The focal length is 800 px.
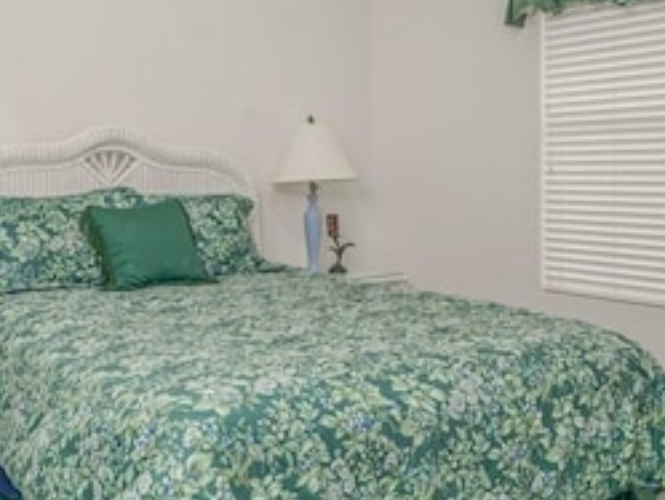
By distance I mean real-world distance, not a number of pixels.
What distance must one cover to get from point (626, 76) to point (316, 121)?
1.71 metres

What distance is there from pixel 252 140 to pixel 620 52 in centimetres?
191

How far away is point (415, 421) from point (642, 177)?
7.41ft

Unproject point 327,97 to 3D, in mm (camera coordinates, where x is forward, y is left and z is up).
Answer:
(4830, 54, 930)

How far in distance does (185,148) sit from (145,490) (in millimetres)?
2708

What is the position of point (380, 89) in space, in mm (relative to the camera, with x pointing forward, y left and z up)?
(4947, -268, 994)

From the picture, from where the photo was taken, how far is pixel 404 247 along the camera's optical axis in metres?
4.87

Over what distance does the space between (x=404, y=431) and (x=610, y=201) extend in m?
2.31

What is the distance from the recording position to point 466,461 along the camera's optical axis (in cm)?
215

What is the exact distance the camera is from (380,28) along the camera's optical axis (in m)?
4.90

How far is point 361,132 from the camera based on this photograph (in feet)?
16.4

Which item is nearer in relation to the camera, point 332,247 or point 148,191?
point 148,191

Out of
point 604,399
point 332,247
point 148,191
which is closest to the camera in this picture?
point 604,399

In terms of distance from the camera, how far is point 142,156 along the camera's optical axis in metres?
3.99

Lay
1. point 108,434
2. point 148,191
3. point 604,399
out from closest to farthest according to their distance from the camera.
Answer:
1. point 108,434
2. point 604,399
3. point 148,191

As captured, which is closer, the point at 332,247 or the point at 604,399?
the point at 604,399

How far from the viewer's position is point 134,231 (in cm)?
333

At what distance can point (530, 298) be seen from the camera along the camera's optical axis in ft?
14.0

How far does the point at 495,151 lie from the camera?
14.3 ft

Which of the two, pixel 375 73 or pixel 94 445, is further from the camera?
pixel 375 73

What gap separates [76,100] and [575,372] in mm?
2638

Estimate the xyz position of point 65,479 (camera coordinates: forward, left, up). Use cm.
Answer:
(193, 66, -56)

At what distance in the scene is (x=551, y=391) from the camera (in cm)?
237
